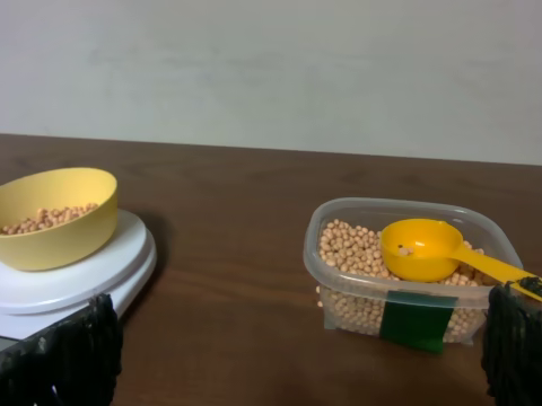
closest to cam between the surface at (178, 146) and the surface at (199, 41)?
The nearer one is the surface at (199, 41).
i need the depth for the surface at (395, 318)
It's roughly 25.7 centimetres from the lens.
depth of the surface at (469, 255)
About 26.8 centimetres from the camera.
What depth would a depth sensor at the camera report for the surface at (308, 253)?
Somewhere near 26.5 centimetres.
Is the surface at (255, 287) nearer than 50 centimetres to the camera or not? Write 1 for yes and 0 for no.
1
What is the depth value of the surface at (382, 318)?
It's roughly 26.2 centimetres from the lens.
